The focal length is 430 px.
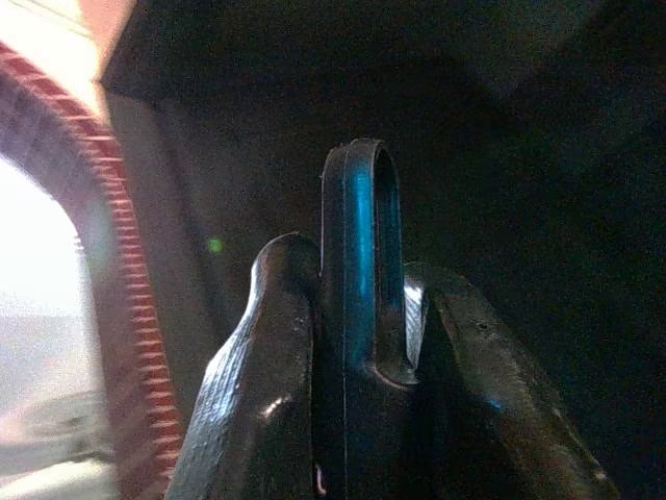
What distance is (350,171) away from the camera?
0.079 m

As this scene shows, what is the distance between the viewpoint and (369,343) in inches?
2.72

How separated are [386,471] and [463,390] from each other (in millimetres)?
17

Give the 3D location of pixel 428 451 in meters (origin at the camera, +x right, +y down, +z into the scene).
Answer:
(0.014, 0.030, 0.064)

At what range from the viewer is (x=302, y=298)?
6.9 centimetres

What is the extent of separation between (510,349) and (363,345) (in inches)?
0.87

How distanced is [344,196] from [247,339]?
3.2 centimetres

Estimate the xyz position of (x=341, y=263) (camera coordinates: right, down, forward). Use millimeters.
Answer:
(1, 2, 75)

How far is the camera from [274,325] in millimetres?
63

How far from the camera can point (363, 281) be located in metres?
0.074

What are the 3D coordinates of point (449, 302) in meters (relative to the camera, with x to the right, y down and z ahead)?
(0.018, 0.008, 0.068)

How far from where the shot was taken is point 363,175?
0.259 feet

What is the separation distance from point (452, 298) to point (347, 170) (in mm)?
30

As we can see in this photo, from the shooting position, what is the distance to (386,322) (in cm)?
7.2

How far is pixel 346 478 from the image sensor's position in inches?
2.47

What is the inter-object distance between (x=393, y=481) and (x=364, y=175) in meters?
0.051

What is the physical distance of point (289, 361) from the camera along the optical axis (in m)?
0.059
